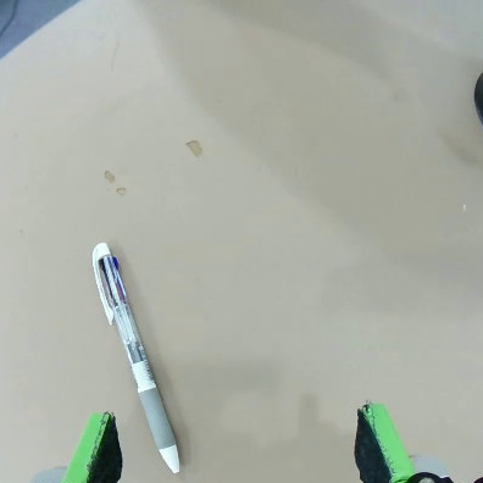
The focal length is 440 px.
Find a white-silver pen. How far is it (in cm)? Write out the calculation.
Position in the image: (134, 354)
Endpoints: (97, 244), (171, 472)
Size in the image = sqrt((171 - 97)^2 + (472 - 244)^2) = 240 px
Real size: about 14.2 cm
Distance from the camera = focal length * real size / size in the image = 440 * 14.2 / 240 = 26.0 cm
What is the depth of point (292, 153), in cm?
25.4
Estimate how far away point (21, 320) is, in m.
0.267
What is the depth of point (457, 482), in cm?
21.9
